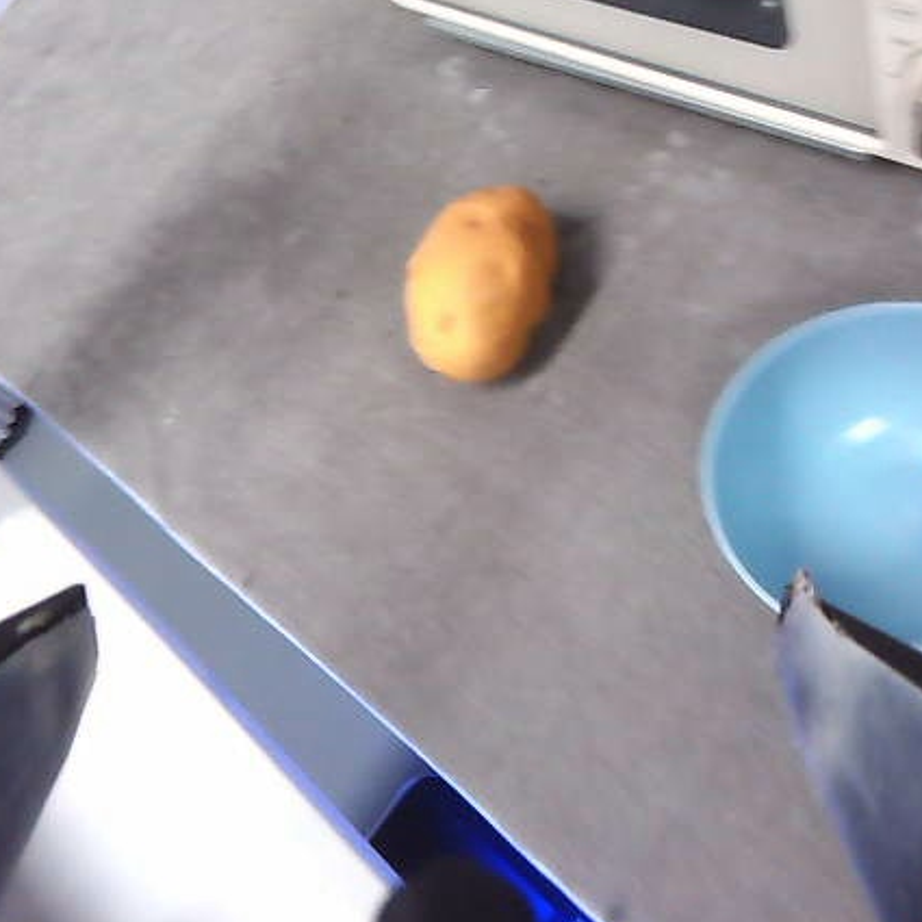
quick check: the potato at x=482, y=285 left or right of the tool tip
right
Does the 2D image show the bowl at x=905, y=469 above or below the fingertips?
above
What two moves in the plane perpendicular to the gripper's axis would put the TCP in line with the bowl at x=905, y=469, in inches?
right: 6.9, down: 3.1
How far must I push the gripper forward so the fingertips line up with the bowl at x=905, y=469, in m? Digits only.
0.222
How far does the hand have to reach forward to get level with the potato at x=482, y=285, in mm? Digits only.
300
